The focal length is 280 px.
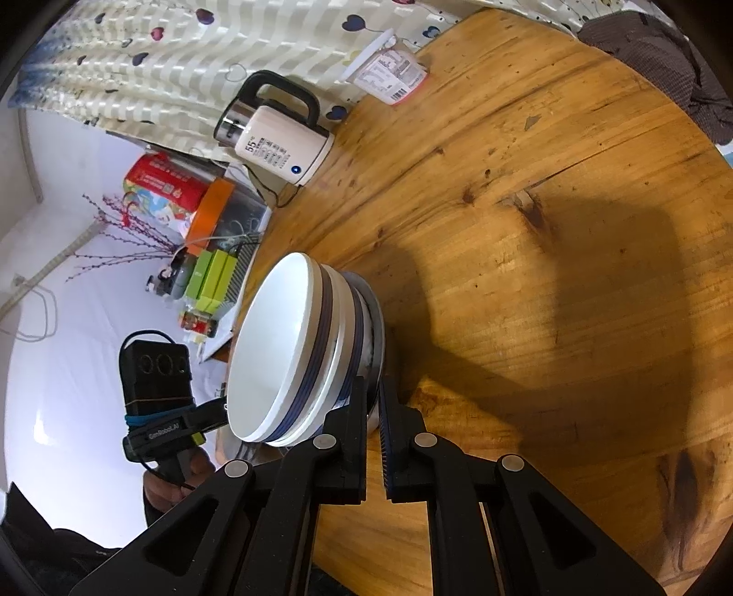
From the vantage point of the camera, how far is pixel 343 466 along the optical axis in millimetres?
72

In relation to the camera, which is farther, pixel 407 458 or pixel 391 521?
pixel 391 521

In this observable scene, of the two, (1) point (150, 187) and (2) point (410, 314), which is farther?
(1) point (150, 187)

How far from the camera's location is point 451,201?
18.0 centimetres

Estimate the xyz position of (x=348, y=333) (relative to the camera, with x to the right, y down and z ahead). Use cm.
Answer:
(-0.7, 1.0, 12.3)

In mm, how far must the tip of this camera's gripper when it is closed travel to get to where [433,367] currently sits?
42

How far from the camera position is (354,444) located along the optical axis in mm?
79

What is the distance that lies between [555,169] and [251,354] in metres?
0.223

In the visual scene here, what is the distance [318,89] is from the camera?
466mm

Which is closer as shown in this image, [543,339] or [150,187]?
[543,339]

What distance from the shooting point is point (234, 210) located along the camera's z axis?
822 mm

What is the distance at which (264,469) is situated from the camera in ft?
0.223

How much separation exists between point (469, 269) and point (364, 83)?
1.078ft

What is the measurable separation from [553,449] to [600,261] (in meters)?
0.081

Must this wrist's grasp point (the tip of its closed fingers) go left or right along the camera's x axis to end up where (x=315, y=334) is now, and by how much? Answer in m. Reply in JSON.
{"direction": "left", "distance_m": 0.021}

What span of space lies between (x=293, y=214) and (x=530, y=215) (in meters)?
0.477

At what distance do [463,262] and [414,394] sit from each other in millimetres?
82

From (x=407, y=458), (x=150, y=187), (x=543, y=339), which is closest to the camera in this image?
(x=407, y=458)

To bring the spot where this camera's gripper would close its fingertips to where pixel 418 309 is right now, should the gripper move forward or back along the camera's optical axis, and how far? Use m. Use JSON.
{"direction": "forward", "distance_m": 0.045}

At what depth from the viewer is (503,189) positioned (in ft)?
0.477

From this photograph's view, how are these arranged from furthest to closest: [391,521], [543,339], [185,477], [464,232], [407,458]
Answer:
1. [185,477]
2. [464,232]
3. [391,521]
4. [543,339]
5. [407,458]

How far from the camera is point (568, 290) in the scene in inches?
3.97

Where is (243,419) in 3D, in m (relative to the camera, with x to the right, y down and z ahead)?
(-0.070, 0.062, 0.142)

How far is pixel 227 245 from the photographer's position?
2.607ft

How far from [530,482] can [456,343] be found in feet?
0.306

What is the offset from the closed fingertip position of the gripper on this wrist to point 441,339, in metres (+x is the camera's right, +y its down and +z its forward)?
(0.041, -0.021, 0.023)

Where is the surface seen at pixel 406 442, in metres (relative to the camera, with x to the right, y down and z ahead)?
(0.012, 0.039, 0.078)
